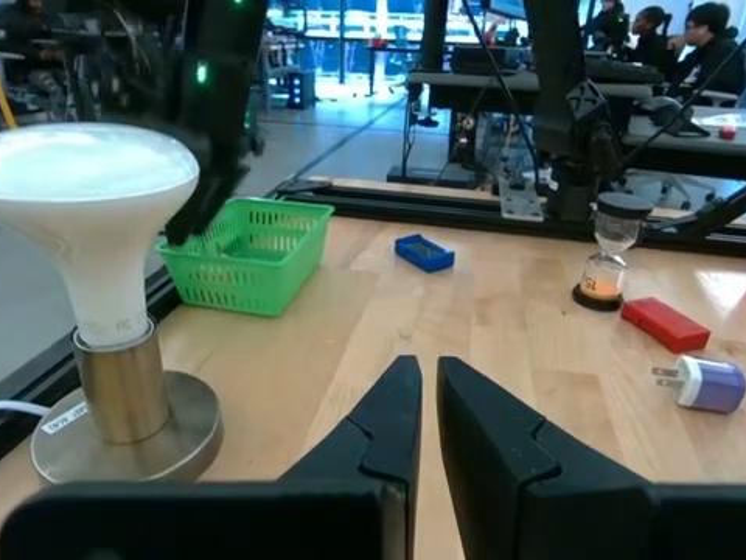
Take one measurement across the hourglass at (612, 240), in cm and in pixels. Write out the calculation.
True span ≈ 10.5 cm
Edge pixels: (591, 308), (627, 194)
Span in the image = √((627 − 591)² + (308 − 194)²) = 120 px
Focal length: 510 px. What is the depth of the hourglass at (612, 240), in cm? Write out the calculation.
Distance = focal length × true span ÷ span in the image = 510 × 10.5 ÷ 120 = 44.6 cm
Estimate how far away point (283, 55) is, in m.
4.416
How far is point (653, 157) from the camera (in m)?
0.884
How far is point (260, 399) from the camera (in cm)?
33.5
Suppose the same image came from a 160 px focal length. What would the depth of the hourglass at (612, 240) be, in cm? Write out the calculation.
Distance = focal length × true span ÷ span in the image = 160 × 10.5 ÷ 120 = 14.0 cm
